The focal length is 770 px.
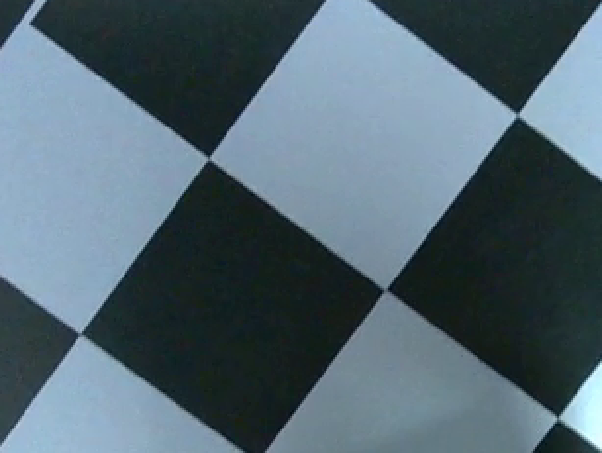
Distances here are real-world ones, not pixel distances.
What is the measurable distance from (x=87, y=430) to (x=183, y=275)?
0.03 m

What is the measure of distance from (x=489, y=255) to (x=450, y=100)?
2.3cm

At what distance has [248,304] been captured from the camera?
0.11m

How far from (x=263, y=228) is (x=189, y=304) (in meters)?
0.01

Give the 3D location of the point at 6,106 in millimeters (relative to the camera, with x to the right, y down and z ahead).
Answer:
(-41, -17, 118)

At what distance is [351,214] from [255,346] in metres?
0.02

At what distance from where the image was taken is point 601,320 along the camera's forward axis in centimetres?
10.6

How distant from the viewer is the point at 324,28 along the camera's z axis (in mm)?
112

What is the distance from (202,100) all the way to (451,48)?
0.04 metres

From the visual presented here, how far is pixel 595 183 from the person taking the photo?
107 mm

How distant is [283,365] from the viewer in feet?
0.37

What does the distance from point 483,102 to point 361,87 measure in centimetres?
1.8

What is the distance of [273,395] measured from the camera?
0.369 ft

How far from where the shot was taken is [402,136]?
0.11 metres

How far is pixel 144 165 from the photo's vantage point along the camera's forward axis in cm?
11.5

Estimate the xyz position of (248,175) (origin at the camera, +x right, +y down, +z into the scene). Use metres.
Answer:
(-0.007, -0.007, 0.113)

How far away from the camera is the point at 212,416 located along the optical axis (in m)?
0.11

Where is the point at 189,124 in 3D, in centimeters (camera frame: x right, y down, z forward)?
(-1.5, -1.4, 11.4)
